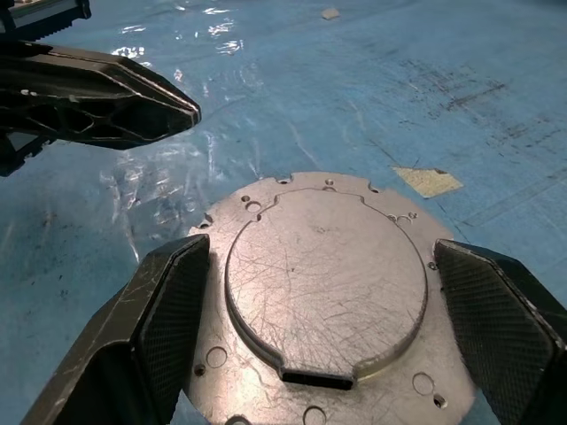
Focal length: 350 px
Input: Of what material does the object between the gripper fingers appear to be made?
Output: It appears to be made of metal.
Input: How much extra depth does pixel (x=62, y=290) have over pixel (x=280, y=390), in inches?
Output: 3.2in
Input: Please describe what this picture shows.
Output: The picture shows a scratched, silver-coloured plate with a raised round centre and several holes, positioned between two dark gripper fingers above a blue surface, with another dark pointed object at the upper left.
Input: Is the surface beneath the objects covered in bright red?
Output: No, the surface beneath the objects is blue.
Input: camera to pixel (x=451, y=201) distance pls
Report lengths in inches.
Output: 7.0in
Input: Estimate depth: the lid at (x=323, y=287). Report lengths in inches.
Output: 3.5in
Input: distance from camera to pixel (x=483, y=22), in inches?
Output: 12.9in
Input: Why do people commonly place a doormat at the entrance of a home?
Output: A doormat allows people to wipe dirt and moisture from their shoes before entering.
